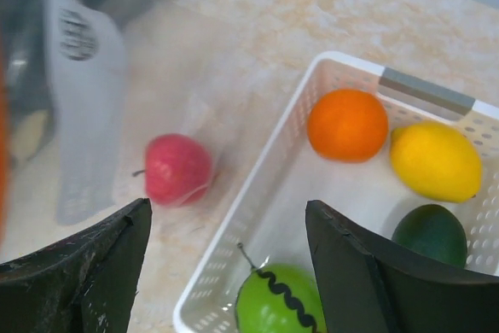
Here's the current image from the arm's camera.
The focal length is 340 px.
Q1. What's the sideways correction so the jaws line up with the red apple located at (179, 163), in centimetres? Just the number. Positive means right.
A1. -5.5

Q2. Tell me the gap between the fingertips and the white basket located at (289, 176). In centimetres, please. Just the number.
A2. 24.1

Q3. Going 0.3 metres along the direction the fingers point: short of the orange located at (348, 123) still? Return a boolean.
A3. False

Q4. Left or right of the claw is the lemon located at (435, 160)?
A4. right

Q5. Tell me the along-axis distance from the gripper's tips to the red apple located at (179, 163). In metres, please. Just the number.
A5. 0.137

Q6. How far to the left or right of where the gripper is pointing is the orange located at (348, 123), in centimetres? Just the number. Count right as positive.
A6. +10.7

